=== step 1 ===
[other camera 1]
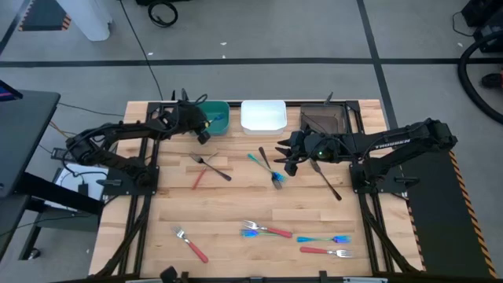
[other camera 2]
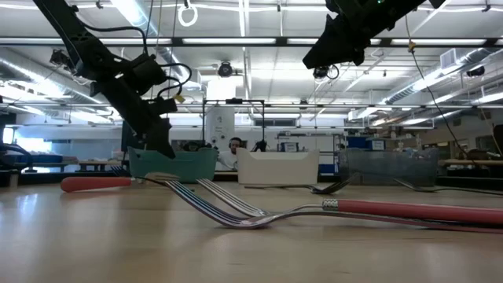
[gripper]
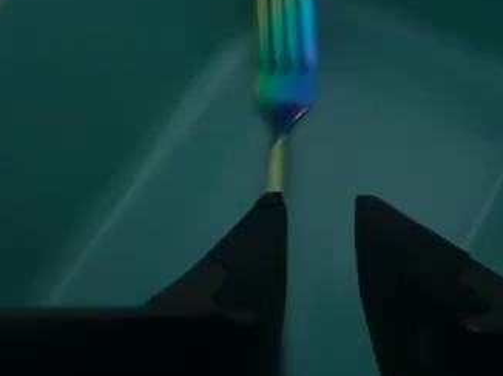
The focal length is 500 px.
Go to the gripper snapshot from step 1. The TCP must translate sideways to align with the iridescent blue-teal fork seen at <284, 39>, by 1 cm left.
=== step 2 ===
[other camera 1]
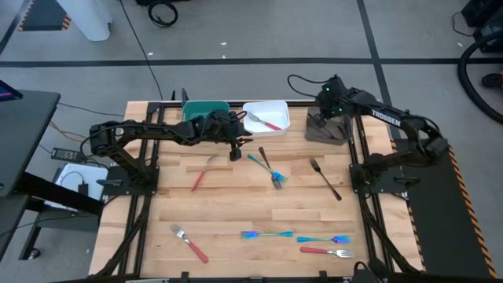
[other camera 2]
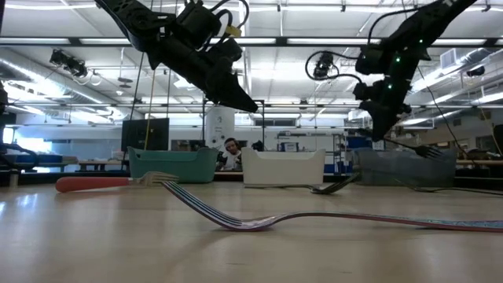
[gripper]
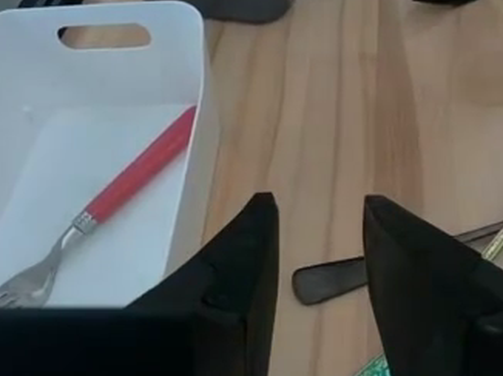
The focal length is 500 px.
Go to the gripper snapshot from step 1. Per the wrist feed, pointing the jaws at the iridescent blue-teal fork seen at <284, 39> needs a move up.
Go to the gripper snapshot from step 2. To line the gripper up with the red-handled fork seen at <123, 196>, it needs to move 10 cm left.
